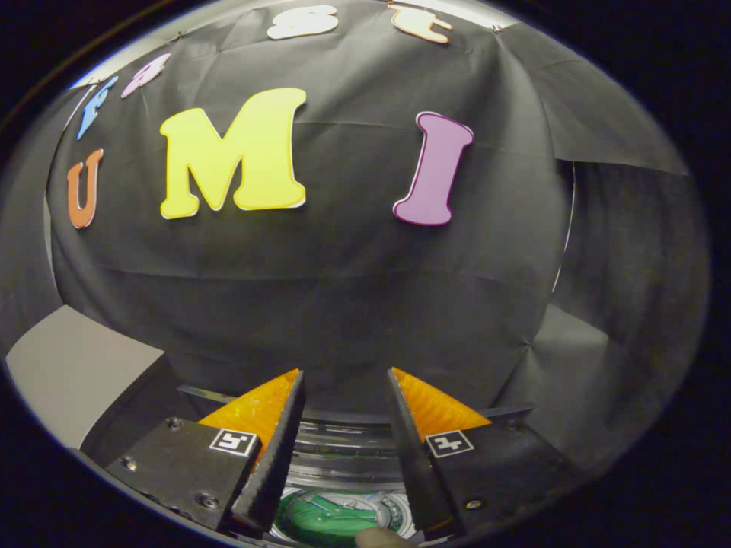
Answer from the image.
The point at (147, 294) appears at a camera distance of 48.9 cm.
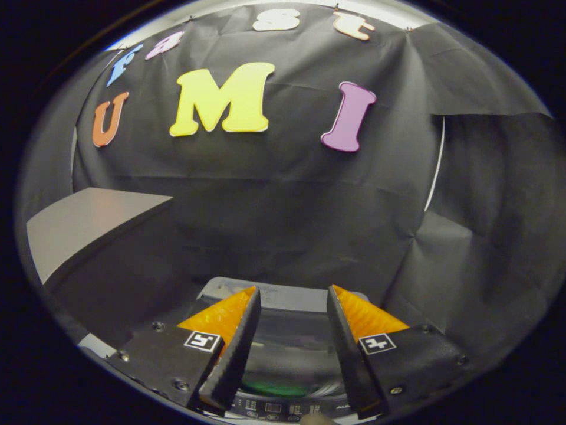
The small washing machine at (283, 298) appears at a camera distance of 34.4 cm.
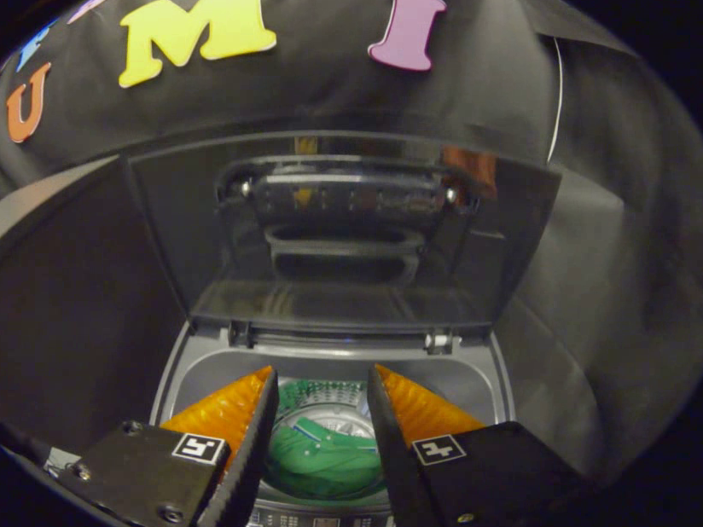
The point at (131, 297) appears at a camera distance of 25.2 cm.
